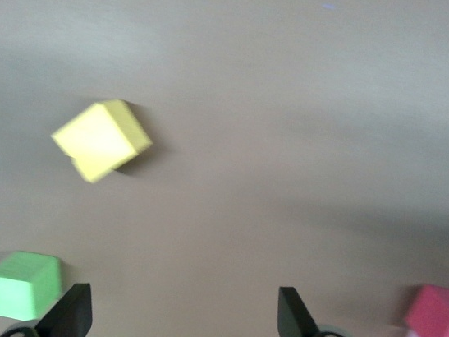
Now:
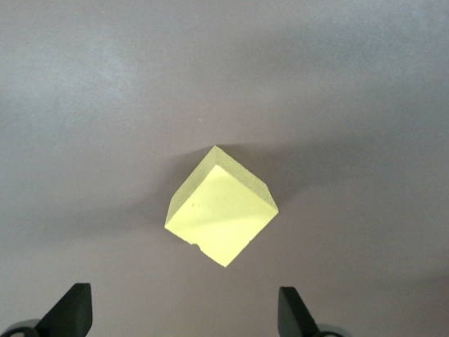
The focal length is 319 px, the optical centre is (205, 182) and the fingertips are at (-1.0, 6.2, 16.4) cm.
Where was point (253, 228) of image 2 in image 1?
[113, 158]
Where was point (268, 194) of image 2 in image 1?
[141, 143]
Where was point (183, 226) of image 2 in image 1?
[64, 139]
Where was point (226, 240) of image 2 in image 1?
[92, 160]
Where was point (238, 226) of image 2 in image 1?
[103, 152]
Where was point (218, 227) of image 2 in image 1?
[89, 148]
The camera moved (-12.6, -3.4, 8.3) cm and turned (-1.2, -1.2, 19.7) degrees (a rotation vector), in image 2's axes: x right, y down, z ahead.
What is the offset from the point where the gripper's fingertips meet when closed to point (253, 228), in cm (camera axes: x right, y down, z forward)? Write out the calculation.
Same point in image 1: (113, 158)
Lens distortion: small
Without the rotation = (113, 158) rotated by (1.2, 1.2, -19.7) degrees = (116, 183)
Shift in x = 116 - 253 = -137 px
Pixels from centre = 116 - 205 = -89 px
Depth = (focal length * move right - pixels from centre * move ahead) / shift = (319 * (-12.6) - (-89) * 8.3) / (-137) = (-4019.4 - (-738.7)) / (-137) = -3280.7 / (-137) = 23.9 cm
Right of the camera = (x - centre x) * depth / focal length = (253 - 205) * 23.9 / 319 = 3.6 cm
Down from the camera = (y - centre y) * depth / focal length = (228 - 182) * 23.9 / 319 = 3.4 cm
From the fingertips = (right, down, depth) - fingertips = (3.6, 3.4, 23.9) - (-1.0, 6.2, 16.4) = (4.6, -2.8, 7.5) cm
Between the fingers? no
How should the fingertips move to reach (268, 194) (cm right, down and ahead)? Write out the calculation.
Same point in image 1: (141, 143)
Lens distortion: small
Without the rotation = (141, 143) rotated by (1.2, 1.2, -19.7) degrees = (137, 159)
Shift in x = 137 - 268 = -131 px
Pixels from centre = 137 - 205 = -68 px
Depth = (focal length * move right - pixels from centre * move ahead) / shift = (319 * (-12.6) - (-68) * 8.3) / (-131) = (-4019.4 - (-564.4)) / (-131) = -3455 / (-131) = 26.4 cm
Right of the camera = (x - centre x) * depth / focal length = (268 - 205) * 26.4 / 319 = 5.2 cm
Down from the camera = (y - centre y) * depth / focal length = (194 - 182) * 26.4 / 319 = 1.0 cm
From the fingertips = (right, down, depth) - fingertips = (5.2, 1.0, 26.4) - (-1.0, 6.2, 16.4) = (6.2, -5.2, 10.0) cm
Between the fingers? no
